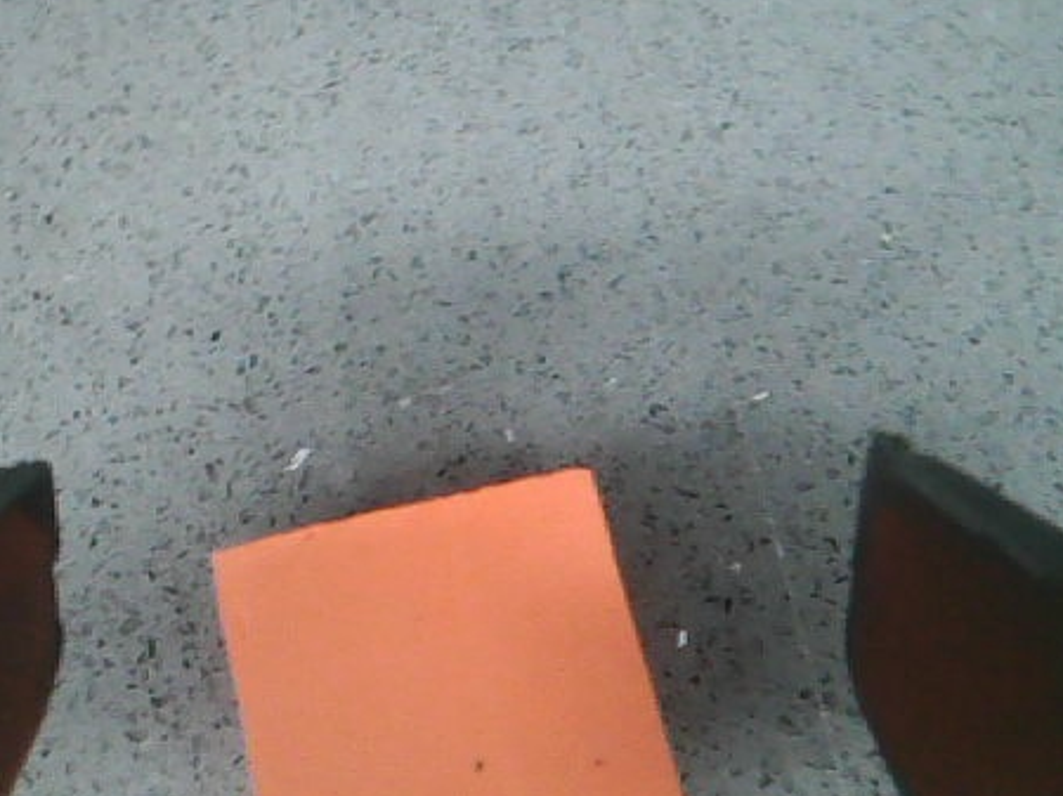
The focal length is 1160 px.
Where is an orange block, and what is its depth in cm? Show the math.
Location: (454, 719)
Endpoints: (251, 760), (646, 675)
Size in the image = sqrt((646 - 251)**2 + (760 - 675)**2) = 404 px
True size ~ 5.6 cm
Distance from the camera = focal length * true size / size in the image = 1160 * 5.6 / 404 = 16.1 cm
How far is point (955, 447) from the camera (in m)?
0.25
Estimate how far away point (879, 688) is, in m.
0.11
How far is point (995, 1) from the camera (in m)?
0.29
